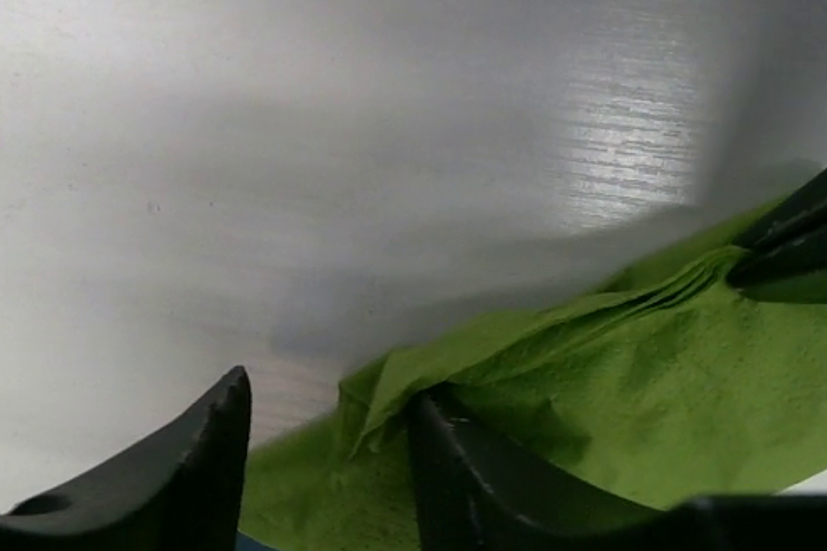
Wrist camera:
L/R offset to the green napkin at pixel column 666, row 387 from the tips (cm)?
right: 6.8
